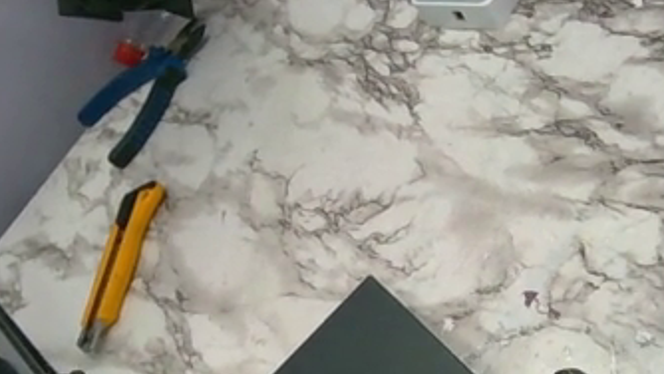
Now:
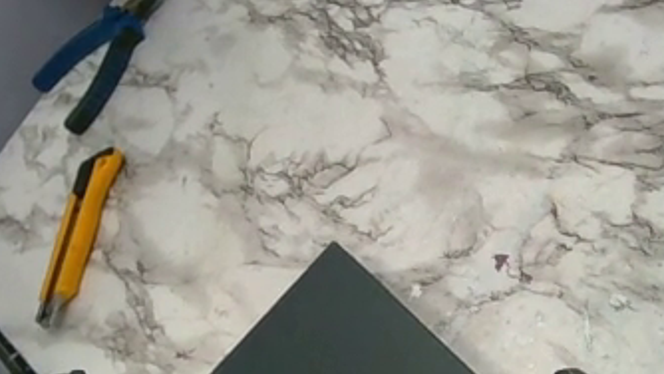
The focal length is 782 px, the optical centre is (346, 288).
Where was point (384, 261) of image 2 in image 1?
[417, 295]
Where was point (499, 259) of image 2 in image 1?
[529, 296]
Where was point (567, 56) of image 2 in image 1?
[595, 104]
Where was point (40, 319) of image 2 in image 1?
[81, 343]
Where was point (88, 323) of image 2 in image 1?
[127, 348]
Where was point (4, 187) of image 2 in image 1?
[48, 217]
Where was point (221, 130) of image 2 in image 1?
[260, 167]
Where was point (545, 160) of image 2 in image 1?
[574, 202]
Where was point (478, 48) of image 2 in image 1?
[509, 95]
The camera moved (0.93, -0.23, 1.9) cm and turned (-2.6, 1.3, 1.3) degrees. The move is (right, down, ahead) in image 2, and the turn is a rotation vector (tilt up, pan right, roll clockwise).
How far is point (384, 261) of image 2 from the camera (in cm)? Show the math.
In image 1: (417, 295)
Lens distortion: small
Without the rotation = (417, 295) rotated by (2.6, -1.3, -1.3) degrees = (399, 258)
Disparity in x = 399 - 384 = 15 px
Pixels from centre = 399 - 346 = 53 px
Depth = (focal length * move right - pixels from centre * move ahead) / disparity = (782 * 0.93 - 53 * 1.9) / 15 = (727.26 - 100.7) / 15 = 626.56 / 15 = 41.8 cm
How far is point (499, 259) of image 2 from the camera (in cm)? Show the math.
In image 1: (529, 296)
Lens distortion: small
Without the rotation = (529, 296) rotated by (2.6, -1.3, -1.3) degrees = (510, 257)
Disparity in x = 510 - 499 = 11 px
Pixels from centre = 510 - 346 = 164 px
Depth = (focal length * move right - pixels from centre * move ahead) / disparity = (782 * 0.93 - 164 * 1.9) / 11 = (727.26 - 311.6) / 11 = 415.66 / 11 = 37.8 cm
